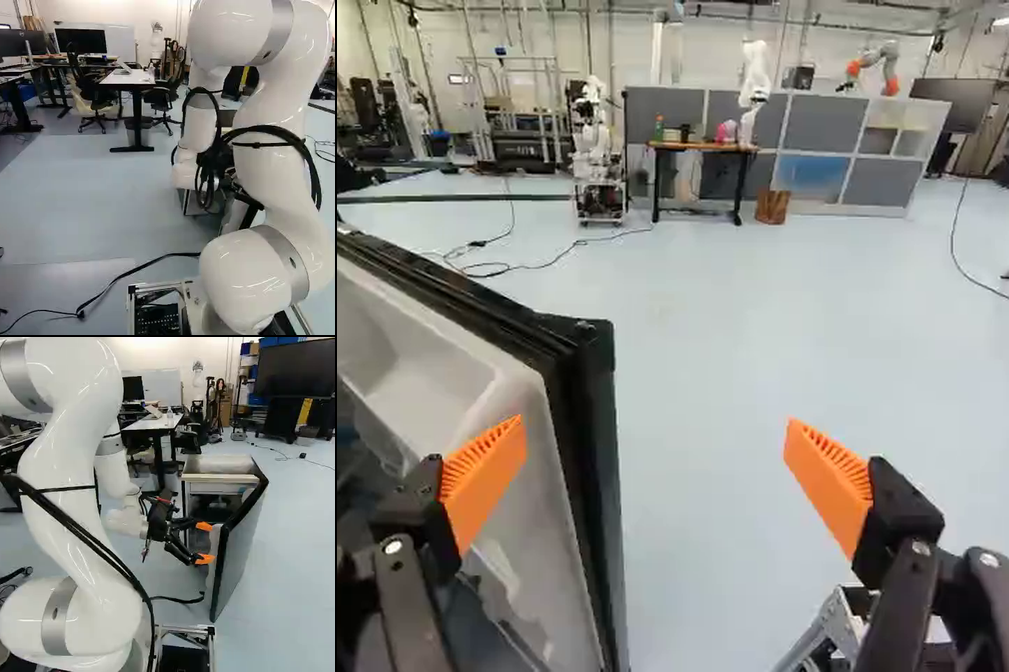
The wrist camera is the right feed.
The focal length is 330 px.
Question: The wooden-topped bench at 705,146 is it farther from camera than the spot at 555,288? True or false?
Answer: true

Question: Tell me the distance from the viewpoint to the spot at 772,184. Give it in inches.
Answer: 154.8 in

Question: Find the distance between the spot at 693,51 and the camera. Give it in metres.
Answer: 6.543 m

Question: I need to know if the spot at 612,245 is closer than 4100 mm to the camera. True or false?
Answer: true

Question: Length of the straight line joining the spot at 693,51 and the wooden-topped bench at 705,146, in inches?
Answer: 191.9 in

